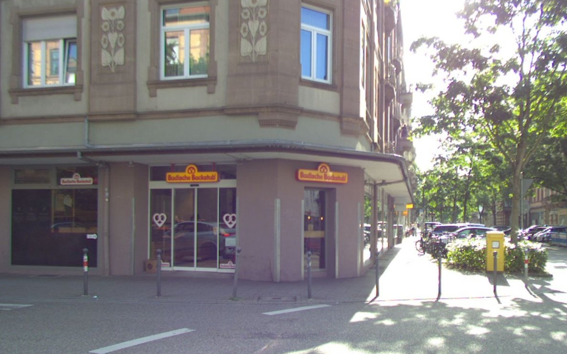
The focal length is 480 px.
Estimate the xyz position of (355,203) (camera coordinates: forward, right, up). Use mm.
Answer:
(12786, 1947, -705)

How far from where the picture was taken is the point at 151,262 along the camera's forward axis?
42.3ft

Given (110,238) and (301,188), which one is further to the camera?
(110,238)

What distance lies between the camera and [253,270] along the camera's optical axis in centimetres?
1166

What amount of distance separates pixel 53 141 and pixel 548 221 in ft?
228

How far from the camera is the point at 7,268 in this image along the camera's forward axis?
27.6 feet

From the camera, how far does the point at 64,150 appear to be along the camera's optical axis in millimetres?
11907

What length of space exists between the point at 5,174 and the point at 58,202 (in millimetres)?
1674

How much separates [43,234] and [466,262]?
43.1 feet

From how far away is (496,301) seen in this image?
9.20 metres

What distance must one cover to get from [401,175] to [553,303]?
673 centimetres

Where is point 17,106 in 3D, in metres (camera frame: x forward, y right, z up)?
(14.13, -7.44, 1.88)

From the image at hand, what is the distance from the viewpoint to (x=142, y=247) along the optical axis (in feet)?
42.9

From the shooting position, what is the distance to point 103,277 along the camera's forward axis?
1259 cm

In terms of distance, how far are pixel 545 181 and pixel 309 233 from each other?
3033cm

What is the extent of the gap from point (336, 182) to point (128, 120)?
574 centimetres

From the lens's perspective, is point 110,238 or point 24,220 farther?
point 24,220

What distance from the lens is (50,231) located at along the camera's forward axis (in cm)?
1336

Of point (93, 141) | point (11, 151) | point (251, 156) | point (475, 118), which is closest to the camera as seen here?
point (251, 156)

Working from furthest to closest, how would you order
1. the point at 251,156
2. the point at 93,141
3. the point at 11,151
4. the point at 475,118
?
the point at 475,118
the point at 93,141
the point at 11,151
the point at 251,156

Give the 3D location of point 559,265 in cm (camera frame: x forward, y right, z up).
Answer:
(1864, 1130, -354)

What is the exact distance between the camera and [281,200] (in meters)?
11.6
